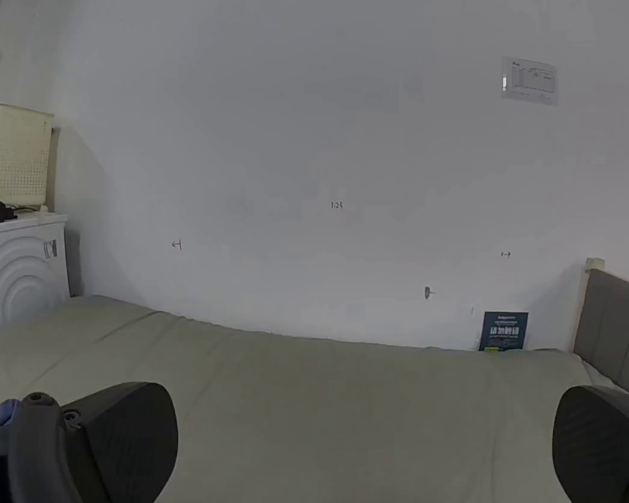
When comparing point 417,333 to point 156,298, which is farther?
point 156,298

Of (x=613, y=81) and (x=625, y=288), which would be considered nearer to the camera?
(x=625, y=288)

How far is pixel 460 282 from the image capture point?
1.12 m

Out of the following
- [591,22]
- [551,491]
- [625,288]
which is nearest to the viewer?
[551,491]

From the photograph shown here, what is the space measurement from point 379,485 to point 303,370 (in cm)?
46.2

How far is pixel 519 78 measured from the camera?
956 millimetres

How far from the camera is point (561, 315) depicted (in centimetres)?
105.2

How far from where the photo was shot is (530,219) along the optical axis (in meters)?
1.03

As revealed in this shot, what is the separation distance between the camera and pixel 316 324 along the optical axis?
124.8 centimetres

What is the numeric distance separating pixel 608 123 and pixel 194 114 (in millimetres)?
1620

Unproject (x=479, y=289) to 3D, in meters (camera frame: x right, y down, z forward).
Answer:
(0.583, 0.145, 1.110)

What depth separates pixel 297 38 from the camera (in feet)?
3.60

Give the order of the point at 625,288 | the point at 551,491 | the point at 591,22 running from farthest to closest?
1. the point at 591,22
2. the point at 625,288
3. the point at 551,491

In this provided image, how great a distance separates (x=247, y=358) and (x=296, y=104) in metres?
0.86

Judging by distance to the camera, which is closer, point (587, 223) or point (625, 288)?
point (625, 288)

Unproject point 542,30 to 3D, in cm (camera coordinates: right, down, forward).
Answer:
(83.0, -82.9, 89.3)

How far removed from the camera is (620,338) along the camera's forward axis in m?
0.69

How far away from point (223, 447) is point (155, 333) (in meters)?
0.61

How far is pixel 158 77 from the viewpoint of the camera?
1.24 metres

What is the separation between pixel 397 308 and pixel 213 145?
91.3cm

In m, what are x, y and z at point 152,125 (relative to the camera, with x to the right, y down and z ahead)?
(-0.697, -0.508, 1.277)

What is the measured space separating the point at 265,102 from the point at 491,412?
3.983 feet

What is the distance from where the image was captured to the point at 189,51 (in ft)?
3.91
